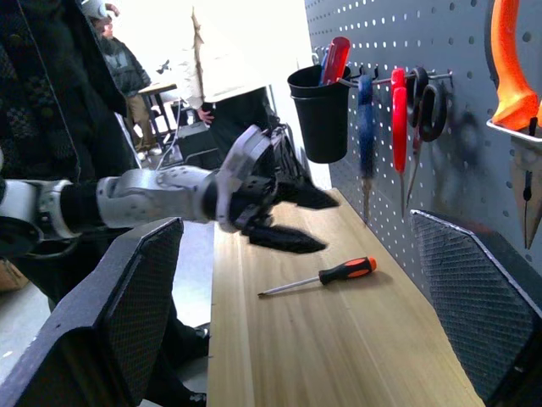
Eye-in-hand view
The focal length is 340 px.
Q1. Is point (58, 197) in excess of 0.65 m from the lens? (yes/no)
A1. no

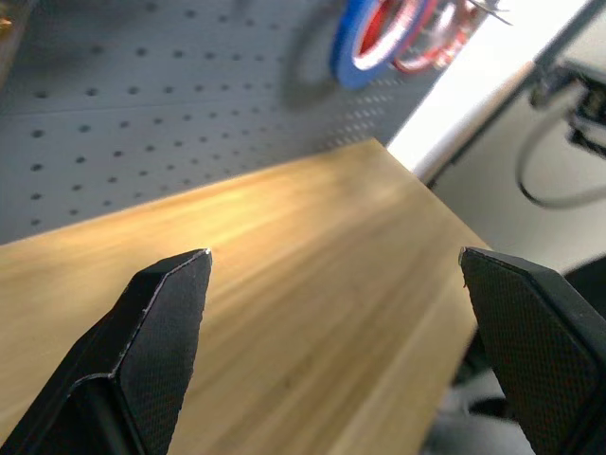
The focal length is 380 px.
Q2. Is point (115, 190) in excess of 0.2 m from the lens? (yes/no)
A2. yes

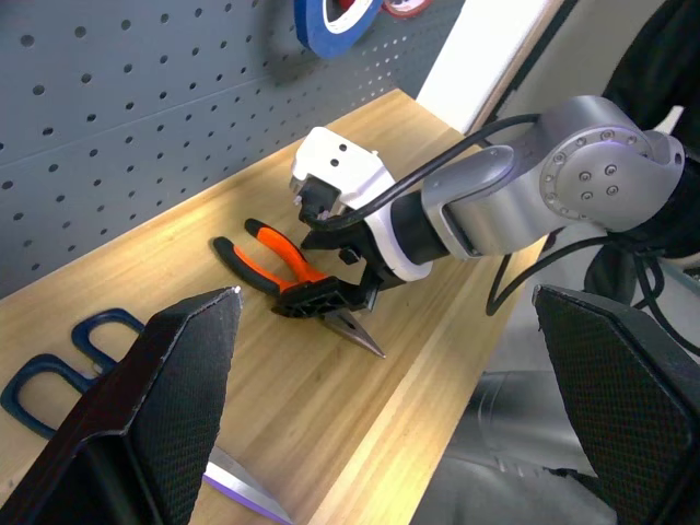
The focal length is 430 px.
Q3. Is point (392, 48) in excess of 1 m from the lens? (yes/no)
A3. no

